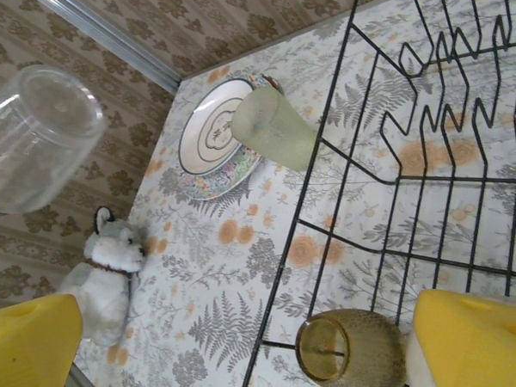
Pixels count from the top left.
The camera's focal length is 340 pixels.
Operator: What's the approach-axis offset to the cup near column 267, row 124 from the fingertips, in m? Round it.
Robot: About 0.31 m
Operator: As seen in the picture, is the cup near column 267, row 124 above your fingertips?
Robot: Yes
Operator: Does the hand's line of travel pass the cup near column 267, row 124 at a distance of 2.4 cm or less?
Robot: No
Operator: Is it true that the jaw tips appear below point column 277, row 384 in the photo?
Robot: No
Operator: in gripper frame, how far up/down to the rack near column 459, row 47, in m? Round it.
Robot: Up 0.05 m
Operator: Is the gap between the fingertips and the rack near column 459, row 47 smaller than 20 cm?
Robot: No
